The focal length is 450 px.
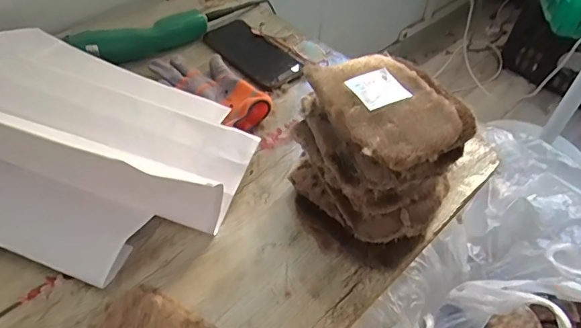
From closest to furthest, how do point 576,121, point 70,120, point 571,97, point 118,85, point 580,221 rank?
point 70,120
point 118,85
point 580,221
point 571,97
point 576,121

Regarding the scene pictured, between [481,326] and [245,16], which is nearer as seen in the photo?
[481,326]

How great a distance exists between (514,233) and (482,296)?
9.51 inches

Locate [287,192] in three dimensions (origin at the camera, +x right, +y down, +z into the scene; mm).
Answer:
(-3, 32, 507)

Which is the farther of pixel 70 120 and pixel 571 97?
pixel 571 97

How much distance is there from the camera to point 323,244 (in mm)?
465

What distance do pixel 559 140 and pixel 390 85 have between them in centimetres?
116.1

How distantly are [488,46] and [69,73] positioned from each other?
1563mm

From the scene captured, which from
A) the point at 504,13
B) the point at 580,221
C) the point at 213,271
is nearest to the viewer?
the point at 213,271

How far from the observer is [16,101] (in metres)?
0.513

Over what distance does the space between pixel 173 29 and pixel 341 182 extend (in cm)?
42.1

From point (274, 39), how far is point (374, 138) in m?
0.401

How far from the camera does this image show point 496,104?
1.457 meters

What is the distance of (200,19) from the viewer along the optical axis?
2.299 feet

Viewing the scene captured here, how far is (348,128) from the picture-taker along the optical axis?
14.29 inches

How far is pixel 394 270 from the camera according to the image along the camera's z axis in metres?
0.441

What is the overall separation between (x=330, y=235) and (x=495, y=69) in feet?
4.970

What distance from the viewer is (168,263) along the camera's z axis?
1.460ft

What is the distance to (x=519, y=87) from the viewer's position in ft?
5.239

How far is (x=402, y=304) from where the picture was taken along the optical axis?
72.7cm

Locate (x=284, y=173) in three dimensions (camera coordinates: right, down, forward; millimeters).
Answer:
(-7, 11, 528)

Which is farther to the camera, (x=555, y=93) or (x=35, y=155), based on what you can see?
(x=555, y=93)

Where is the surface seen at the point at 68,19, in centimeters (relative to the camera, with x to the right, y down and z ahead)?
(-34.7, -22.5, 71.1)
